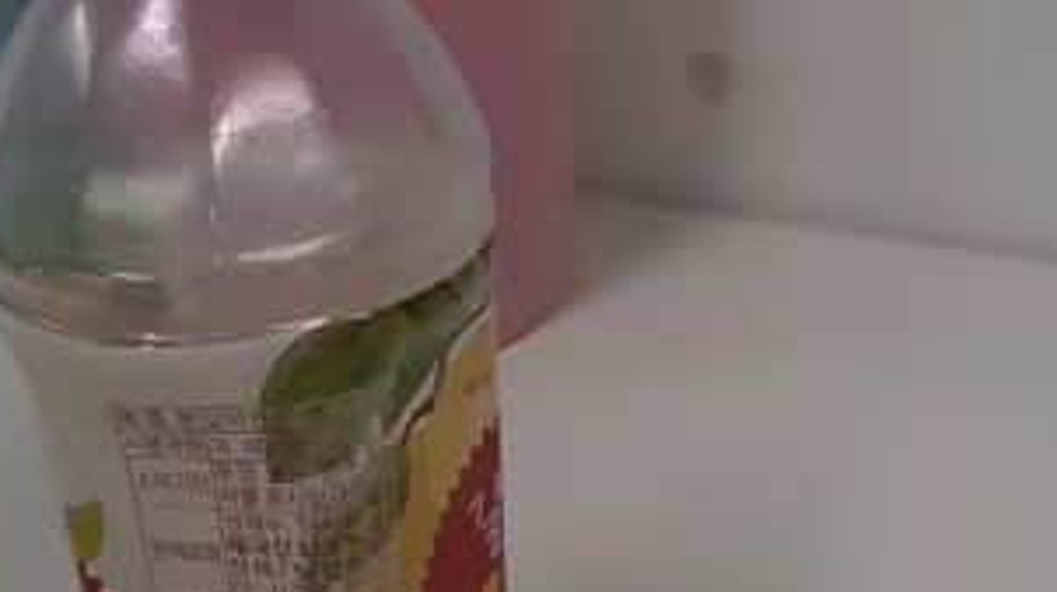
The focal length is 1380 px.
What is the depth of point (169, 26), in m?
0.15
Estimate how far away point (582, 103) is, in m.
0.51
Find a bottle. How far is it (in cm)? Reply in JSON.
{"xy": [236, 243], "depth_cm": 15.5}
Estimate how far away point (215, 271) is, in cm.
15.5
